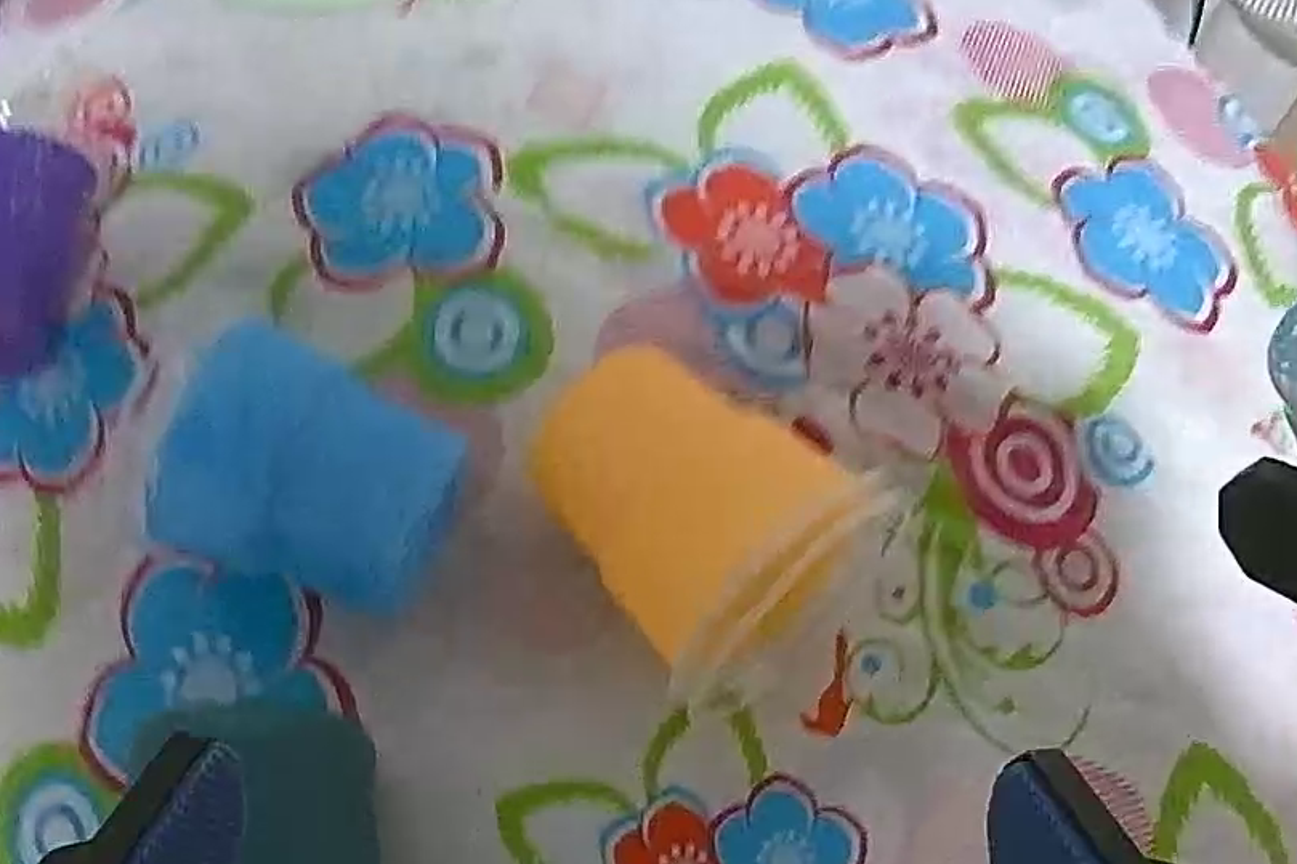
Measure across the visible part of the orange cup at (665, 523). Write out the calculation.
Physical size: about 5.8 cm
Edges: (610, 589), (760, 412)
Apparent size = sqrt((760 - 610)^2 + (589 - 412)^2) = 232 px
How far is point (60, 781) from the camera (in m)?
0.251
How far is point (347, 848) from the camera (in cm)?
21.8
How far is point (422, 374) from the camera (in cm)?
30.9
